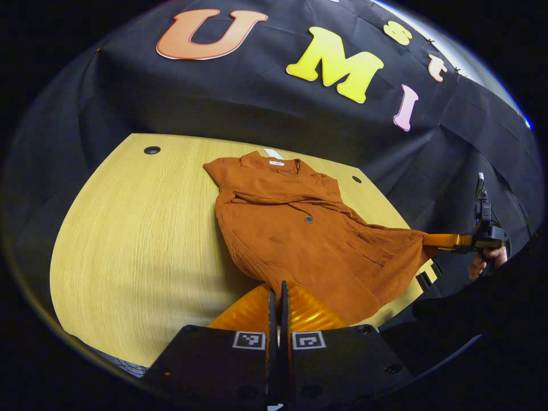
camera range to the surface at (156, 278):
20.8 centimeters.
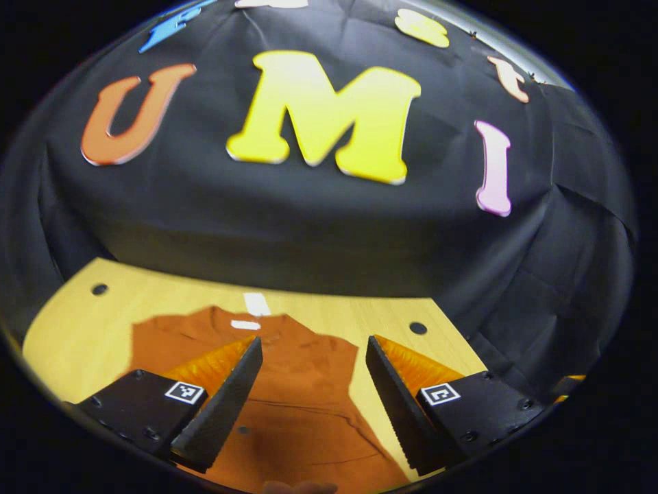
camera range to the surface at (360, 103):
31.1 centimeters.
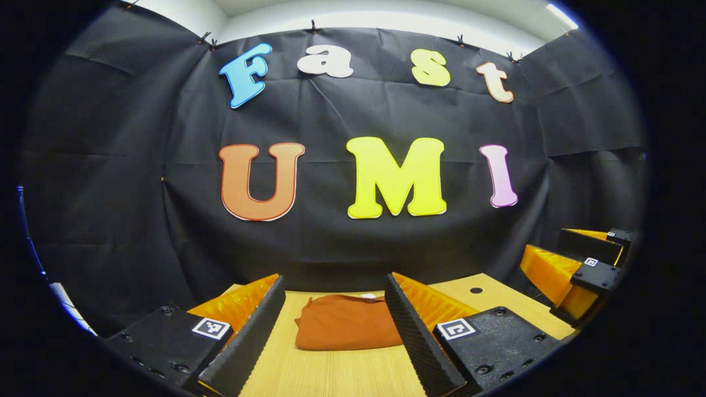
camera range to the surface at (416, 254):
58.8 centimeters.
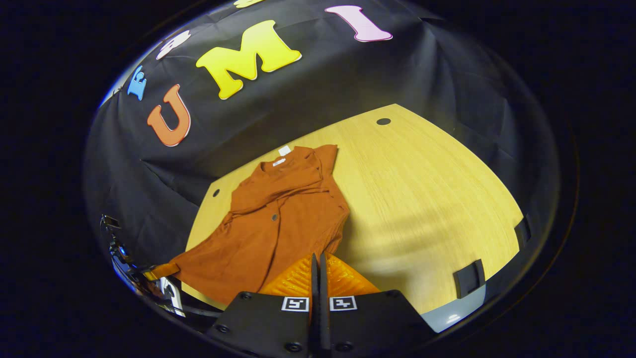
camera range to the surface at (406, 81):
48.1 centimeters.
